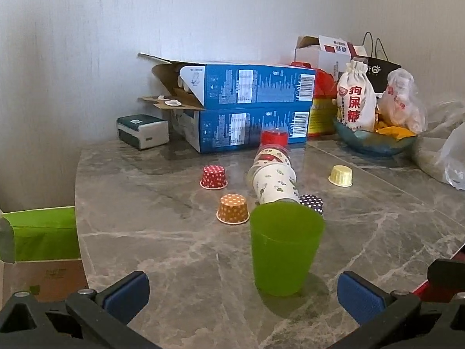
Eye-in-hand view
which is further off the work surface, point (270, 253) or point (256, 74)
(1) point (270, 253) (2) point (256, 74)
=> (2)
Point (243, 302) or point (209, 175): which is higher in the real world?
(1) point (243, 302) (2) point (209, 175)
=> (2)
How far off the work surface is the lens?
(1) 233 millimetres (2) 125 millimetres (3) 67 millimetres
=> (1)
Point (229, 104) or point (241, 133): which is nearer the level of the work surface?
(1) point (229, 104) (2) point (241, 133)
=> (2)
